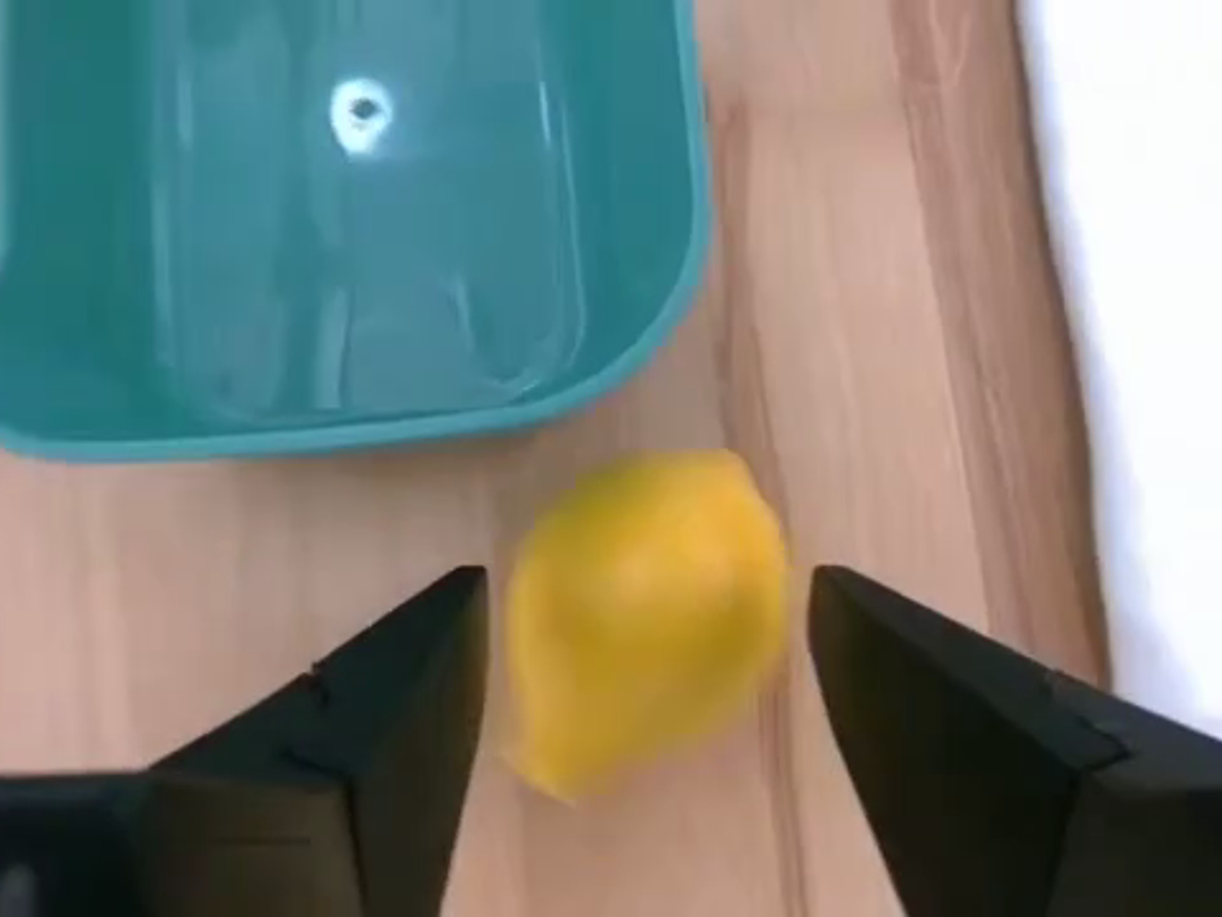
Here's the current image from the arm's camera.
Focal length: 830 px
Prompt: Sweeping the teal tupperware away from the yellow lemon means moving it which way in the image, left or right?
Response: Left.

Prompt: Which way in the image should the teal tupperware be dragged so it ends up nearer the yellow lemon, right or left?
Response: Right.

